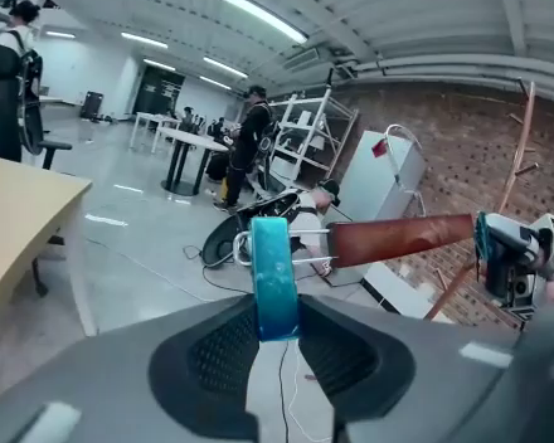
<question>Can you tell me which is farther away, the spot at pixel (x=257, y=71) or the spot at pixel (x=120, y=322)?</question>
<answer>The spot at pixel (x=257, y=71)</answer>
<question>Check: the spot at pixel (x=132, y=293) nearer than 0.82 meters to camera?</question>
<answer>No</answer>
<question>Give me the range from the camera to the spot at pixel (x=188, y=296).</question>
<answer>1.24 meters</answer>
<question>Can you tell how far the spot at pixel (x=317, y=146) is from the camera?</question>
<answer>2.60 meters</answer>
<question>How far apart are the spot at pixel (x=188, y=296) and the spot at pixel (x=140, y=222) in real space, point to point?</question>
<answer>0.98 meters</answer>
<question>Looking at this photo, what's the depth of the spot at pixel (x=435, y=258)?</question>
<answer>1.53 meters</answer>
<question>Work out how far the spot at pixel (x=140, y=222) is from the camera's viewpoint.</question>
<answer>1.66 meters</answer>
